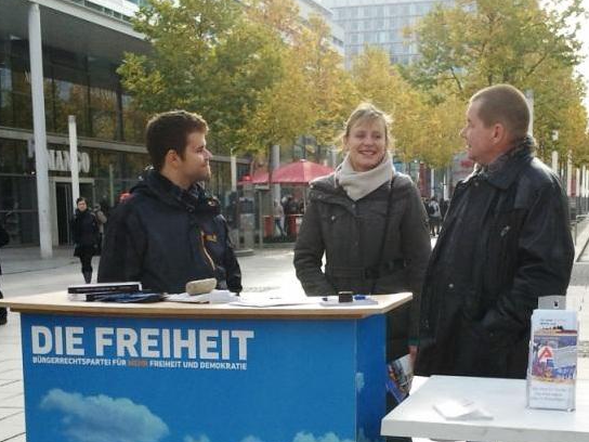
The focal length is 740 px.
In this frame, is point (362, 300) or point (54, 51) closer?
point (362, 300)

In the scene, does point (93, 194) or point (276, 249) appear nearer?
point (276, 249)

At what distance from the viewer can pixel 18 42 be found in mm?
25365

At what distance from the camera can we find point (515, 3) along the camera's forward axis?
74.5ft

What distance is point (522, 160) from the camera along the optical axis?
296cm

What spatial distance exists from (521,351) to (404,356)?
53 cm

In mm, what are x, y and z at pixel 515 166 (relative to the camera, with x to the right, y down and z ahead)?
(888, -219, 2945)

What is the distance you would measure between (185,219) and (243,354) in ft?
3.17

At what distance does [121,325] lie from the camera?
2658 millimetres

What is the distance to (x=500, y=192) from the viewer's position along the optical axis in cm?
295

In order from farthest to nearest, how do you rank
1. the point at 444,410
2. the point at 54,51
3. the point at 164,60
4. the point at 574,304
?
the point at 54,51
the point at 164,60
the point at 574,304
the point at 444,410

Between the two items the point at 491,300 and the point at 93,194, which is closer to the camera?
the point at 491,300

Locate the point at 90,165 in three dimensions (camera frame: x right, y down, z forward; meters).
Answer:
(-7.65, -2.09, 28.12)

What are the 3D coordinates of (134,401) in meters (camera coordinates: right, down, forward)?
(-0.56, 0.63, 2.63)

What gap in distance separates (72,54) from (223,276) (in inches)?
1047

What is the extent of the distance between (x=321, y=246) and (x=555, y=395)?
1575 mm

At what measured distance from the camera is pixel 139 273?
328cm

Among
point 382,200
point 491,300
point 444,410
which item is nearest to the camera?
point 444,410

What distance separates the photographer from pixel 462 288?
2976mm

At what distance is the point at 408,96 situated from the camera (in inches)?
1557

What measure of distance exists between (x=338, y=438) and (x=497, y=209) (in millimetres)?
1132

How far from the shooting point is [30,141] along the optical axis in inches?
974

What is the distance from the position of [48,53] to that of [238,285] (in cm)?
2533
